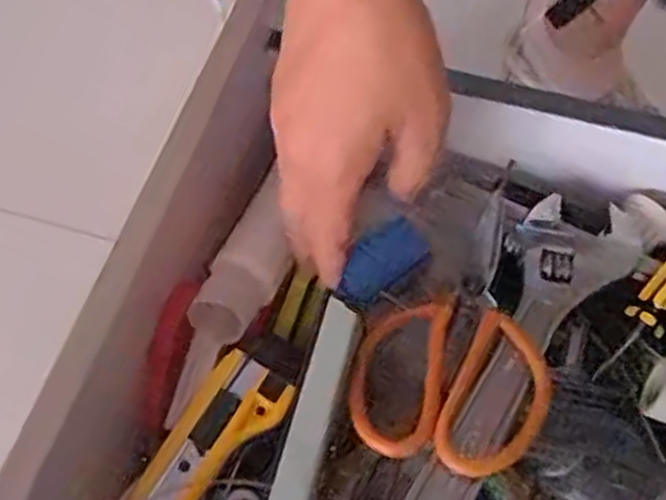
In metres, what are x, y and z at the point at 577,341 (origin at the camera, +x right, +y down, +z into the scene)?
(0.130, 0.049, 0.401)

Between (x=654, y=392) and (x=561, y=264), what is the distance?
79 mm

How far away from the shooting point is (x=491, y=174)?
459 millimetres

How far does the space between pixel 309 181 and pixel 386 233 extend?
0.301 feet

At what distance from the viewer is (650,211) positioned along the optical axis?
0.43 m

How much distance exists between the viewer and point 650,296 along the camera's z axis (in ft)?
1.27

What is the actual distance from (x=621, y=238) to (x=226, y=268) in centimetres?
20.9

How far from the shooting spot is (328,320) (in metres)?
0.35

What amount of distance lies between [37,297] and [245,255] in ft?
1.38

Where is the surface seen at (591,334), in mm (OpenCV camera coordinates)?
(136, 45, 399)

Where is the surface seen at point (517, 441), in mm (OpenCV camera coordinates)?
(81, 84, 328)

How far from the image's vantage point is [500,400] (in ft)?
1.15

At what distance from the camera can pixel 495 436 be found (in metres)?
0.34

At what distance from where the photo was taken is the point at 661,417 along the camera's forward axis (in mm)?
348

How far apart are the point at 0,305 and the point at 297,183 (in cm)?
48.6

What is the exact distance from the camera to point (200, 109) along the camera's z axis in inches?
14.95

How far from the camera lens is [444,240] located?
0.41 m

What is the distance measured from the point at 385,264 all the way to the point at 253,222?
73 mm
